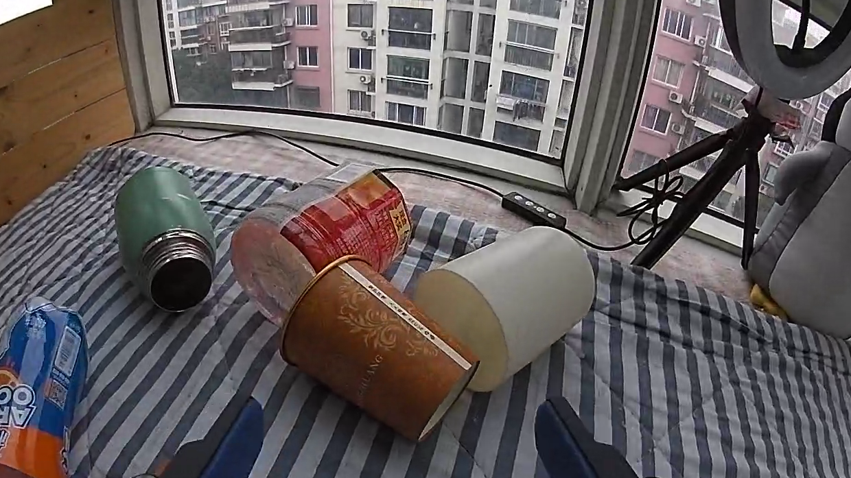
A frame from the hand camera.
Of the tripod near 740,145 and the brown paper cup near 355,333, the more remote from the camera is the tripod.
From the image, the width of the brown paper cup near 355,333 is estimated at 6 cm.
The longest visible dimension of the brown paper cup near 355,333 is 9 cm.
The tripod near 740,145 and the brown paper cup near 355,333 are 36 cm apart.
